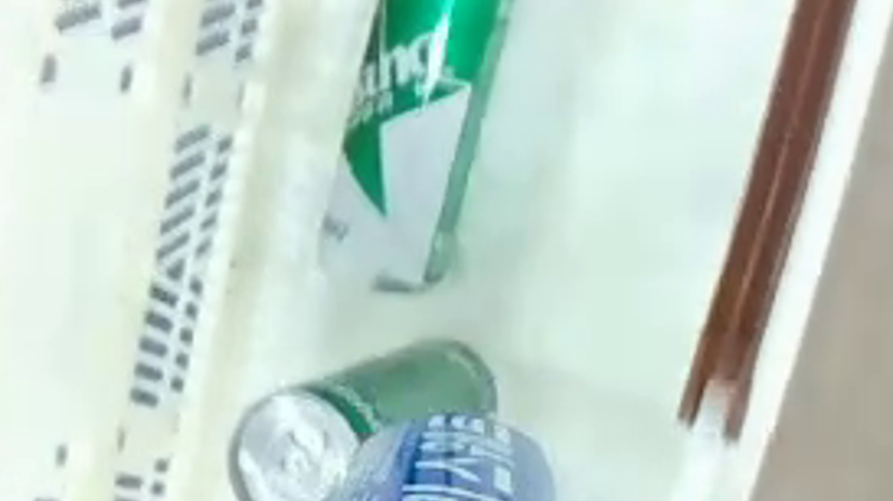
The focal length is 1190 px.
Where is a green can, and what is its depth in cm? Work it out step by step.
Pixel: (423, 83)
Endpoints: (355, 103), (479, 133)
Size in the image = √((479 - 355)² + (133 - 103)²) = 128 px
True size ≈ 4.8 cm
Depth = focal length × true size / size in the image = 1190 × 4.8 / 128 = 44.6 cm
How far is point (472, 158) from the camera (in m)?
0.46
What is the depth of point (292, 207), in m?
0.51
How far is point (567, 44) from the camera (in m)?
0.45
